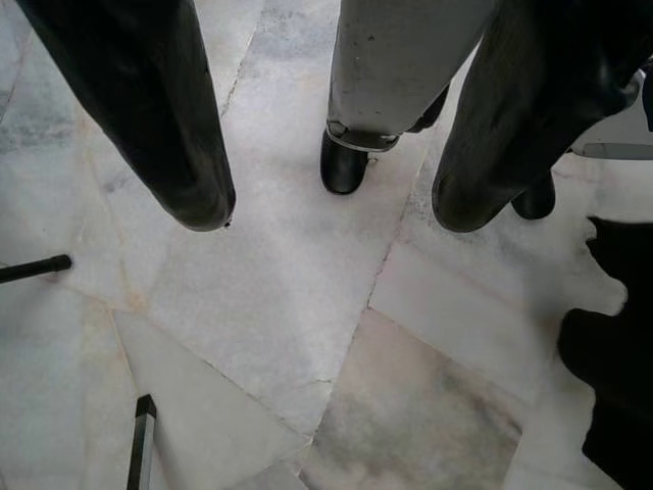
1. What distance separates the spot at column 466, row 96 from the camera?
about 7.9 centimetres
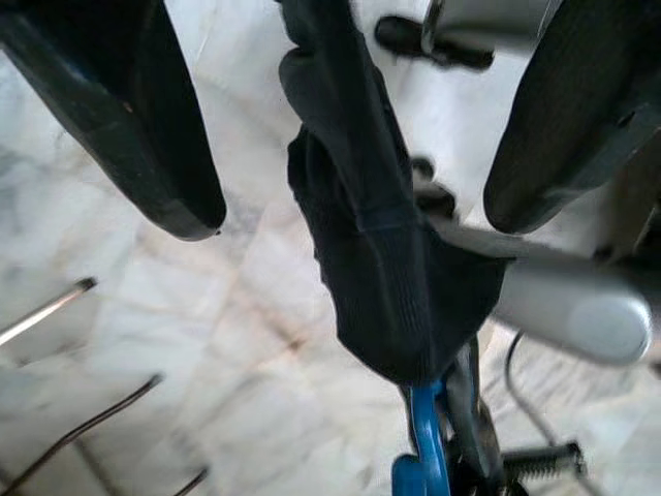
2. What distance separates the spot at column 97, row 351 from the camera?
about 106.4 centimetres
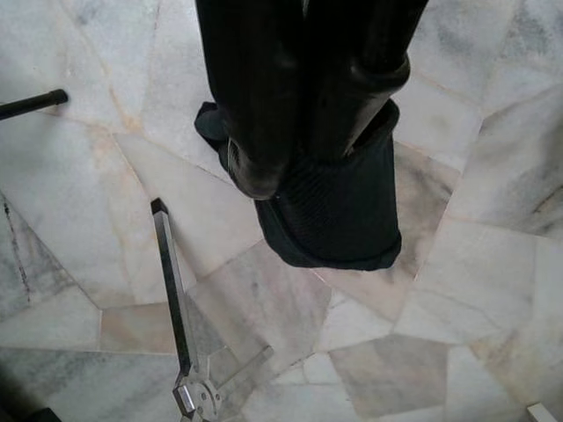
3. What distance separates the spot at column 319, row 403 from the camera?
about 86.2 centimetres
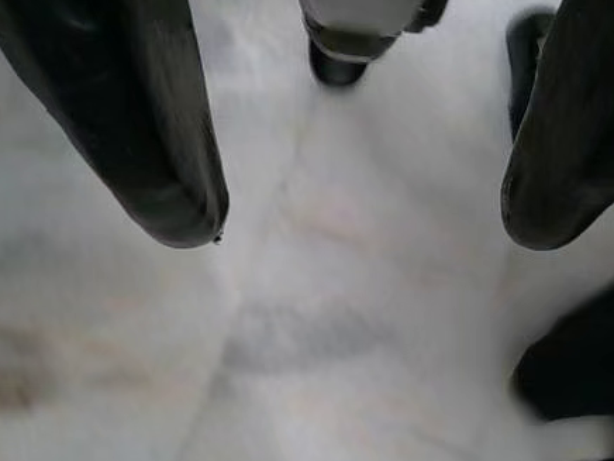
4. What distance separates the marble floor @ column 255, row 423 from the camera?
about 63.4 centimetres
